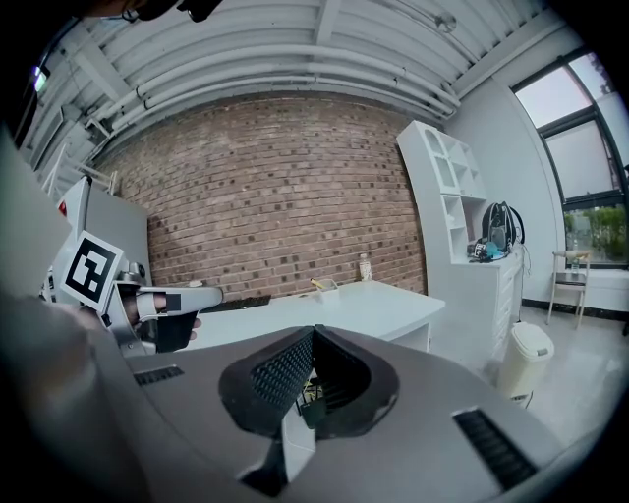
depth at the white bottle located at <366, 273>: 36.2 in
